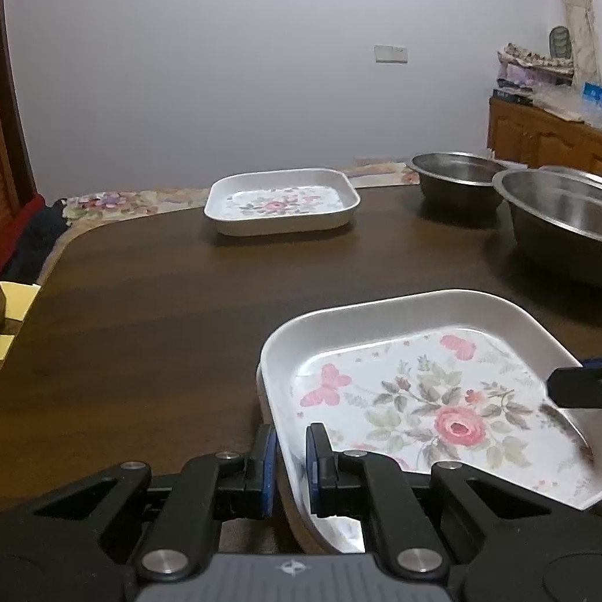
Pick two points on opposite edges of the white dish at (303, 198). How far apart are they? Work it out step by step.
Real size ≈ 15.6 cm
Opposite edges: (204, 208), (358, 195)
Apparent size = √((358 − 204)² + (208 − 195)²) = 155 px
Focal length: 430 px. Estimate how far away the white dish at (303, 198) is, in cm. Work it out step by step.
Distance = focal length × real size ÷ apparent size = 430 × 15.6 ÷ 155 = 43.3 cm
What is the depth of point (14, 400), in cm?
23.2
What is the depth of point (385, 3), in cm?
161.1
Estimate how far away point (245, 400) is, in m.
0.23
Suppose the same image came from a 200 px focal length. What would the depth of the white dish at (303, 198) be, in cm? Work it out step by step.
Distance = focal length × real size ÷ apparent size = 200 × 15.6 ÷ 155 = 20.1 cm
